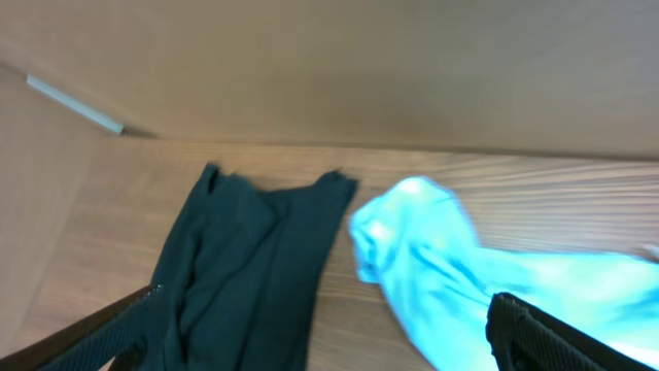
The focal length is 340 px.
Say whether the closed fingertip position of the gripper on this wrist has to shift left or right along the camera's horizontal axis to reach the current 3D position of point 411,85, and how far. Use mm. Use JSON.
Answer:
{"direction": "right", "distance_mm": 65}

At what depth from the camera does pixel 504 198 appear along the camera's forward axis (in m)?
0.329

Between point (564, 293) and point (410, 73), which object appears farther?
point (564, 293)

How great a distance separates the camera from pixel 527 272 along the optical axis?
29.9 cm

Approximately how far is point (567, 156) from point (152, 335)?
37.5 centimetres

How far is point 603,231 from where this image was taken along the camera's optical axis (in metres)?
0.295

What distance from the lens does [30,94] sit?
417 mm

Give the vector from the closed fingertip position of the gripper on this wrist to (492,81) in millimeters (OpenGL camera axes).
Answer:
(120, 110, -148)

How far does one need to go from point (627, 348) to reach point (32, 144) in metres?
0.670

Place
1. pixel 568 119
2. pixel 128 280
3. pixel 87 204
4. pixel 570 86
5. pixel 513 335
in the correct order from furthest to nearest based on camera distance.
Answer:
pixel 87 204 > pixel 128 280 > pixel 568 119 > pixel 570 86 > pixel 513 335

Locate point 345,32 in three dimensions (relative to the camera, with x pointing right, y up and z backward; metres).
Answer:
(0.010, 0.102, -0.221)

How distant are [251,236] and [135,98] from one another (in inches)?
8.02

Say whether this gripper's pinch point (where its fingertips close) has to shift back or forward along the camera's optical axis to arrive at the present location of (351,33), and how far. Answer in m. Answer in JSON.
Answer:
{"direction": "forward", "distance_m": 0.126}

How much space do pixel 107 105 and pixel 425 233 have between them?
40.2cm

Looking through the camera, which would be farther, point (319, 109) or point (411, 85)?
point (319, 109)

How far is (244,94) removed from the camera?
32.2cm

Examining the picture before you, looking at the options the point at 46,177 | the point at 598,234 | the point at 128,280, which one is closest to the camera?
the point at 598,234

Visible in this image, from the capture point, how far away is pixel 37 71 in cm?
35.3

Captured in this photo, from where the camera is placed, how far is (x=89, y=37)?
274 mm

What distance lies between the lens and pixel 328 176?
1.217 feet

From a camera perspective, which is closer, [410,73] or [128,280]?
[410,73]

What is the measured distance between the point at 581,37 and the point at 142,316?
0.253 metres

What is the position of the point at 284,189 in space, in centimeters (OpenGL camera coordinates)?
(-5.5, -0.3, -40.0)

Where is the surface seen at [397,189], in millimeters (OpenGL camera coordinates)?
(64, -2, -321)

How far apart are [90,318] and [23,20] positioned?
1.059 ft

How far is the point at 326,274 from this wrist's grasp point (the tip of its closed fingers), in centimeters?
26.4

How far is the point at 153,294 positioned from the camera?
8.8cm
